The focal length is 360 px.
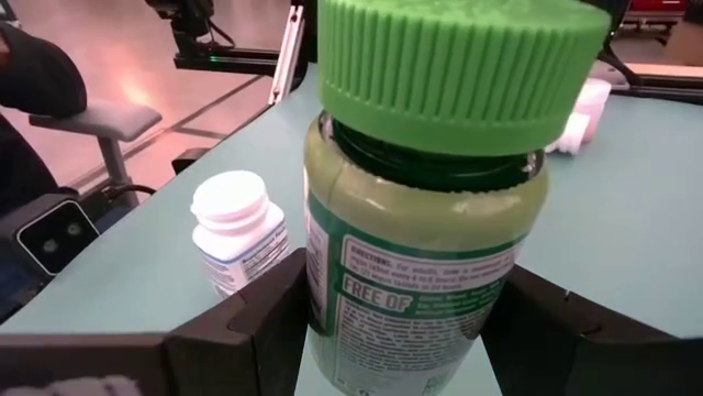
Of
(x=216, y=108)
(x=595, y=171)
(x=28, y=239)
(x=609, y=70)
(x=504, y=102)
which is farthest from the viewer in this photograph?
(x=216, y=108)

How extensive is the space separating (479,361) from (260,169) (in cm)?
26.0

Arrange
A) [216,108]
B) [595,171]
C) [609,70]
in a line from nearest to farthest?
[595,171] → [609,70] → [216,108]

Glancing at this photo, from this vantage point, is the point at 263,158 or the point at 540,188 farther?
the point at 263,158

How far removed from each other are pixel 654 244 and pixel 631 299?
0.064 metres

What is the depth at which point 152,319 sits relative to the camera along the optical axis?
0.752ft

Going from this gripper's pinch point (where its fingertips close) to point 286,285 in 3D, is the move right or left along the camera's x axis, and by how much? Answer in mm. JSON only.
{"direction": "left", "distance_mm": 25}

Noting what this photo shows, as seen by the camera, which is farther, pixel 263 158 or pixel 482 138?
pixel 263 158

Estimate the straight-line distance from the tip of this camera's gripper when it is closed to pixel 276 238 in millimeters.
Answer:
118

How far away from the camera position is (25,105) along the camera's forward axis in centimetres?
55.9

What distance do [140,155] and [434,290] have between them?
7.260 feet

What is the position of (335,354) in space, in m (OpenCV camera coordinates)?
(-0.004, 0.037, 0.086)

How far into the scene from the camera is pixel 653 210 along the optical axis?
0.958 ft

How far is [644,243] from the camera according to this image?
0.264m

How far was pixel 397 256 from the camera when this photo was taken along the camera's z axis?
0.061 metres

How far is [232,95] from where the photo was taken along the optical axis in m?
2.503

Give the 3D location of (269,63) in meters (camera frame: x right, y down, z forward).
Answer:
(-0.139, -0.227, 0.592)

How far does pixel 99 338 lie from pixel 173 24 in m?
0.706

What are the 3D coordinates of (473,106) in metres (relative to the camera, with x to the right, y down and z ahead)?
(0.016, -0.012, 0.047)

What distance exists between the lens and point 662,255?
0.255 metres

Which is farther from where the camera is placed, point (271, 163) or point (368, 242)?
point (271, 163)

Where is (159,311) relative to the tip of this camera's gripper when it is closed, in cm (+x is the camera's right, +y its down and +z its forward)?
(-13.8, 5.6, 12.4)

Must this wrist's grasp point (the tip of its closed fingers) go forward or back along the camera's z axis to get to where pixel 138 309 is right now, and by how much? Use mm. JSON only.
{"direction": "forward", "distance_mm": 126}

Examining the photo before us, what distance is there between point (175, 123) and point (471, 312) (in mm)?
2461

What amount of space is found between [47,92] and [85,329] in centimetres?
52.1

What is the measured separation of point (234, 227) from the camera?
191 mm

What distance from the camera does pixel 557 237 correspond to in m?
0.275
